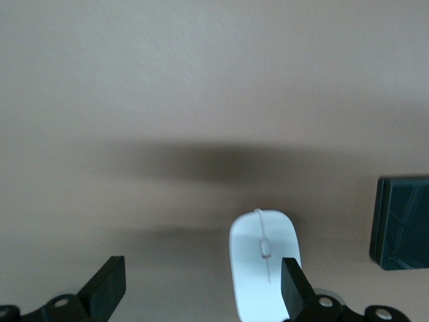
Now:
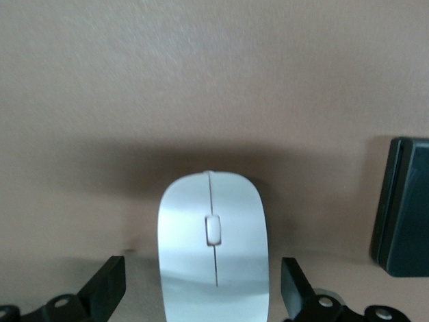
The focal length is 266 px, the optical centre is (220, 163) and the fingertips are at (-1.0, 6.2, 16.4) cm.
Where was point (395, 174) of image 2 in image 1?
[381, 204]
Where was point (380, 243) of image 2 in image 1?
[375, 248]
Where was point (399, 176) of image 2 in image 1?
[384, 206]
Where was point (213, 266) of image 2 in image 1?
[266, 270]
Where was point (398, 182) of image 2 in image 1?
[383, 210]
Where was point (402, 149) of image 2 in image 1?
[385, 186]
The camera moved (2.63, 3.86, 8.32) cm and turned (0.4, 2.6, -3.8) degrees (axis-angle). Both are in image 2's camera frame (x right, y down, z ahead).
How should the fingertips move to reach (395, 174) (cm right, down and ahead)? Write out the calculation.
Match in image 1: (381, 204)
Lens distortion: small
With the camera's turn undone = (381, 204) rotated by (-0.4, -2.6, 3.8) degrees = (362, 215)
Parallax in y = 215 − 174 = 41 px
Pixels from centre = 215 − 163 = 52 px
Depth = (focal length × move down − pixels from centre × move ahead) ÷ parallax = (266 × 3.86 − 52 × 8.32) ÷ 41 = (1026.76 − 432.64) ÷ 41 = 594.12 ÷ 41 = 14.5 cm
Right of the camera = (x − centre x) × depth ÷ focal length = (395 − 220) × 14.5 ÷ 266 = 9.5 cm
Down from the camera = (y − centre y) × depth ÷ focal length = (174 − 163) × 14.5 ÷ 266 = 0.6 cm
Offset = (right, down, depth) − fingertips = (9.5, 0.6, 14.5) − (-1.0, 6.2, 16.4) = (10.5, -5.6, -1.9) cm
Between the fingers? no
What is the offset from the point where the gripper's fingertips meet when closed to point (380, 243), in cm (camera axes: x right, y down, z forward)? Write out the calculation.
Match in image 1: (375, 248)
Lens distortion: small
With the camera's turn undone = (375, 248) rotated by (-0.4, -2.6, 3.8) degrees = (354, 257)
Parallax in x = 354 − 380 = -26 px
Pixels from centre = 354 − 220 = 134 px
Depth = (focal length × move right − pixels from centre × move ahead) ÷ parallax = (266 × 2.63 − 134 × 8.32) ÷ (-26) = (699.58 − 1114.88) ÷ (-26) = -415.3 ÷ (-26) = 16.0 cm
Right of the camera = (x − centre x) × depth ÷ focal length = (380 − 220) × 16.0 ÷ 266 = 9.6 cm
Down from the camera = (y − centre y) × depth ÷ focal length = (243 − 163) × 16.0 ÷ 266 = 4.8 cm
Offset = (right, down, depth) − fingertips = (9.6, 4.8, 16.0) − (-1.0, 6.2, 16.4) = (10.6, -1.4, -0.4) cm
Between the fingers? no
